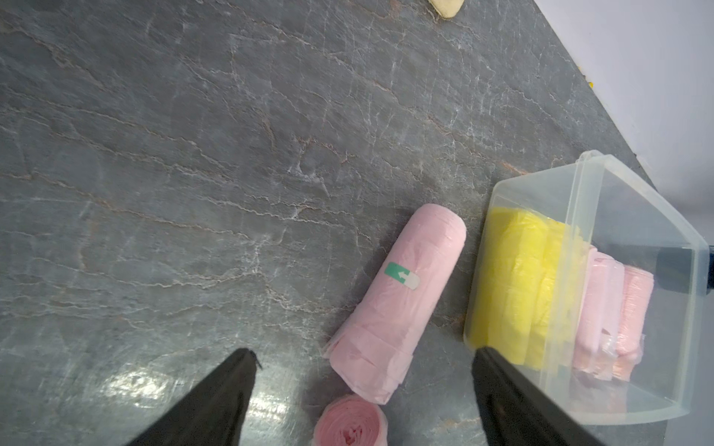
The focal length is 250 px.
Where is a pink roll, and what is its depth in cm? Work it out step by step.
Position in the image: (370, 347)
Edges: (349, 386), (460, 218)
Size in the image = √((460 - 349)² + (386 - 218)²) = 201 px
Physical size ≈ 14.1 cm
Depth = focal length · physical size / size in the image = 250 · 14.1 / 201 = 17.5 cm
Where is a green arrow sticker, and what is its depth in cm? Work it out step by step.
Position in the image: (395, 270)
Edges: (386, 265), (418, 284)
Size in the image = √((418 - 386)² + (284 - 265)²) = 37 px
Physical size ≈ 2.7 cm
Depth = focal length · physical size / size in the image = 250 · 2.7 / 37 = 18.2 cm
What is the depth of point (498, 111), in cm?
28.4
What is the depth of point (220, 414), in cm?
7.5
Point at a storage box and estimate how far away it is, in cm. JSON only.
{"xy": [593, 196], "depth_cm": 18.9}
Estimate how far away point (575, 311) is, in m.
0.180
